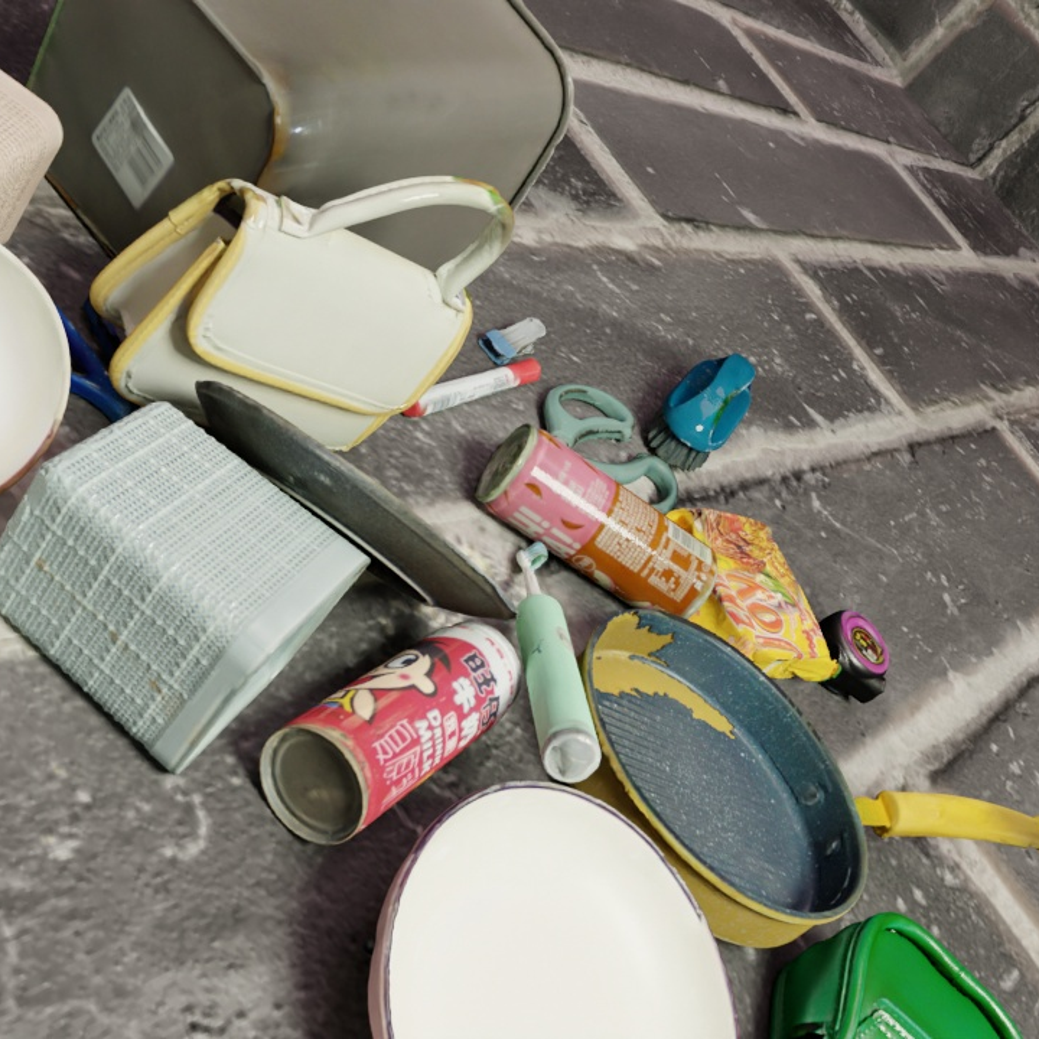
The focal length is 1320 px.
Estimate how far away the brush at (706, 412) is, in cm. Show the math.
Opposite edges: (743, 355), (665, 462)
Physical size parallel to the image plane ≈ 9.9 cm
Size in the image = √((743 - 665)² + (462 - 355)²) = 132 px
Depth = focal length × physical size / size in the image = 1320 × 9.9 / 132 = 99.0 cm
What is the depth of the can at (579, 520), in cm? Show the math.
Opposite edges: (492, 454), (707, 598)
Physical size parallel to the image plane ≈ 15.5 cm
Size in the image = √((707 - 492)² + (598 - 454)²) = 259 px
Depth = focal length × physical size / size in the image = 1320 × 15.5 / 259 = 79.0 cm
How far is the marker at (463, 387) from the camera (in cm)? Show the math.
Opposite edges: (404, 411), (541, 367)
Physical size parallel to the image plane ≈ 9.1 cm
Size in the image = √((541 - 404)² + (411 - 367)²) = 144 px
Depth = focal length × physical size / size in the image = 1320 × 9.1 / 144 = 83.4 cm
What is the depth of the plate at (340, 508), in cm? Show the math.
Opposite edges: (199, 381), (500, 619)
Physical size parallel to the image plane ≈ 17.5 cm
Size in the image = √((500 - 199)² + (619 - 381)²) = 384 px
Depth = focal length × physical size / size in the image = 1320 × 17.5 / 384 = 60.2 cm
